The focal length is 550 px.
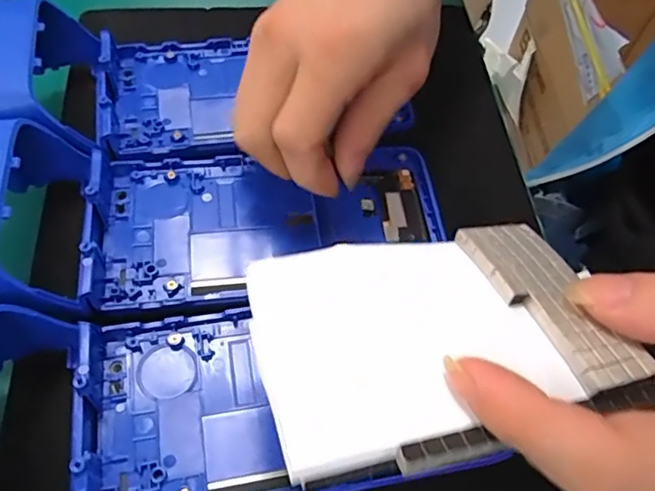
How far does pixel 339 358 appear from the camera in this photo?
0.554 feet

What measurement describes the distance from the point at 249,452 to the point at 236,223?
107 millimetres

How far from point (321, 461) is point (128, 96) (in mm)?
239

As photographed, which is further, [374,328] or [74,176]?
[74,176]

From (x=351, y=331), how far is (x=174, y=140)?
0.17m

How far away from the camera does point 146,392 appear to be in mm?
223

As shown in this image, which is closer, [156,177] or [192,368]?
[192,368]

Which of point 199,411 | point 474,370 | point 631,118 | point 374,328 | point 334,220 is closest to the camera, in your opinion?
point 474,370

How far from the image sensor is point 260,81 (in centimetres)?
23.3

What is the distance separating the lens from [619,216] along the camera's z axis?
0.37 m

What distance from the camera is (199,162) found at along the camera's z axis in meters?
0.28

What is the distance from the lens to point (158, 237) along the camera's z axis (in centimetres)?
26.1

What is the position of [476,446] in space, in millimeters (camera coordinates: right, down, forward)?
(40, 54, 149)

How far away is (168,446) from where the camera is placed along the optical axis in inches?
8.36

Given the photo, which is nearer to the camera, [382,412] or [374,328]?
[382,412]

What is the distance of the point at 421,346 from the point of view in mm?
175

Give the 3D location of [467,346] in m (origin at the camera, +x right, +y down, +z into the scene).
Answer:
(0.044, 0.032, 0.176)

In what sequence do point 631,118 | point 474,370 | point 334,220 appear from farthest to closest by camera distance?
point 631,118
point 334,220
point 474,370

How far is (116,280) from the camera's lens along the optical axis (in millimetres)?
246

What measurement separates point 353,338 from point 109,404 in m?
0.11

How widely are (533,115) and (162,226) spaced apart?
1.12m

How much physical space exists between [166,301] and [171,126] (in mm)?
104

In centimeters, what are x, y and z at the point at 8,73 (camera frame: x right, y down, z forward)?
(-14.5, -7.8, 24.9)
